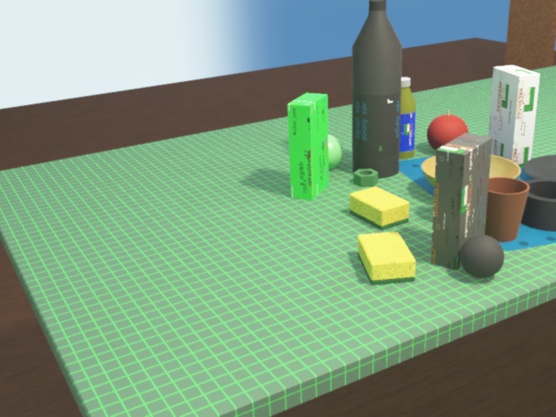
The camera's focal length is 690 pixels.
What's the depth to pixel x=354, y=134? 125.3 cm.
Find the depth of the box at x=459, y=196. 87.9 cm.
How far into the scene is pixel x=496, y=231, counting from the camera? 98.7 cm.
